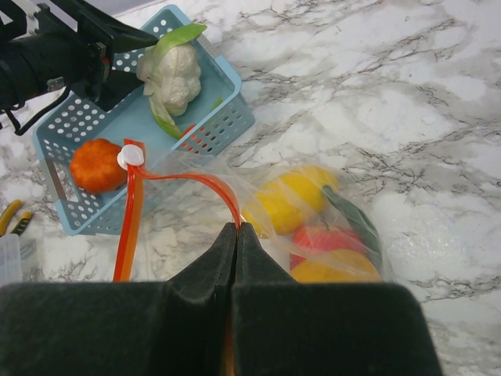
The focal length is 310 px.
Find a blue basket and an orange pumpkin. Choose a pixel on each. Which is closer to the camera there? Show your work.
Blue basket: pixel (77, 121), depth: about 49.2 cm
Orange pumpkin: pixel (96, 171), depth: about 43.8 cm
Compare the depths: 43.8 < 49.2
Closer to the camera: orange pumpkin
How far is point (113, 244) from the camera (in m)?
0.465
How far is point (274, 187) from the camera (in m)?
0.342
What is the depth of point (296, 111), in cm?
41.7
